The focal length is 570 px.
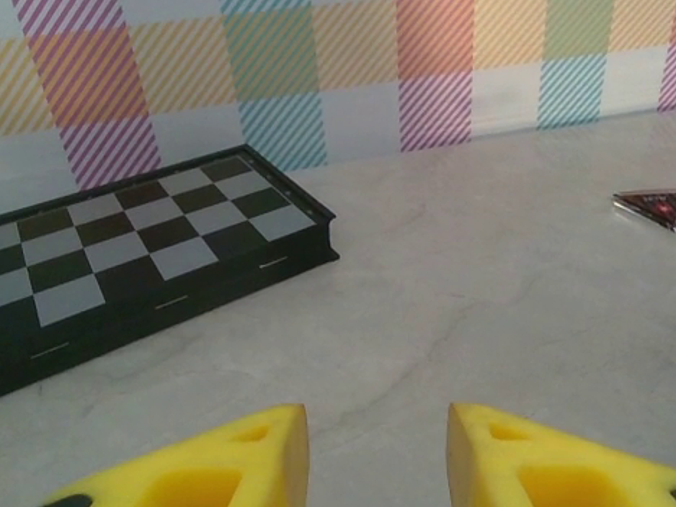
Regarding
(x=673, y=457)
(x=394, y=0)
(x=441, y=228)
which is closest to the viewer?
(x=673, y=457)

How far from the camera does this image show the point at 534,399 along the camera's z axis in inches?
13.31

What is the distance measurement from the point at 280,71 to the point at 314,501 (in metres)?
0.422

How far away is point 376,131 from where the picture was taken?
2.074 feet

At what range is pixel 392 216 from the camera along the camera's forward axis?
52.3 cm

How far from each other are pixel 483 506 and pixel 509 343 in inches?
12.90

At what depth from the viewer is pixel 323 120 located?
613 millimetres

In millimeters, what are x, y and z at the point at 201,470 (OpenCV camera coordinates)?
(-17, 28, 75)

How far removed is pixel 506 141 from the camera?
63.7 centimetres

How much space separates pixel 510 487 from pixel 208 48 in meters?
0.555

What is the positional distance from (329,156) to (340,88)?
0.254 feet

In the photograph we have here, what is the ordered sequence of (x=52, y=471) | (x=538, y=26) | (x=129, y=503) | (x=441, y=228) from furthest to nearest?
(x=538, y=26), (x=441, y=228), (x=52, y=471), (x=129, y=503)

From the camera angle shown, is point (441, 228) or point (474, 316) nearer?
point (474, 316)

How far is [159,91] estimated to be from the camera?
0.562 m

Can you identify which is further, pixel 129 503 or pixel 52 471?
pixel 52 471

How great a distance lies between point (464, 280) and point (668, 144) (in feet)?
1.138

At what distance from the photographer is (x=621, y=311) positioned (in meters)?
0.393

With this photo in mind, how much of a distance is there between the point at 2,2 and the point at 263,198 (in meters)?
0.287

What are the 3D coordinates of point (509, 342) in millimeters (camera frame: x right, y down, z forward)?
(116, 60, 379)

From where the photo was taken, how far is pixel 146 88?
0.558 metres

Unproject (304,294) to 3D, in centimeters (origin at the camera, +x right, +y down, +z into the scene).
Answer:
(-2.5, 3.1, 44.0)

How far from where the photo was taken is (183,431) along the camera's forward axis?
344 millimetres

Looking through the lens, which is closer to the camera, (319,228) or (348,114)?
(319,228)
